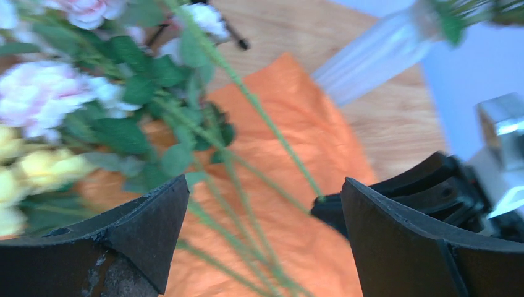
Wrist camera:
sideways offset of the orange-yellow paper at pixel 313,250 from fingertips (inches)	right by 2.9
